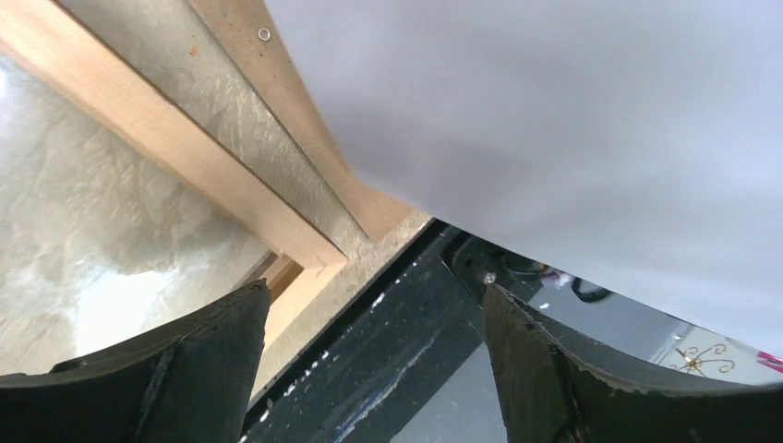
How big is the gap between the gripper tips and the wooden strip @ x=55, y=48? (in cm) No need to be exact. 12
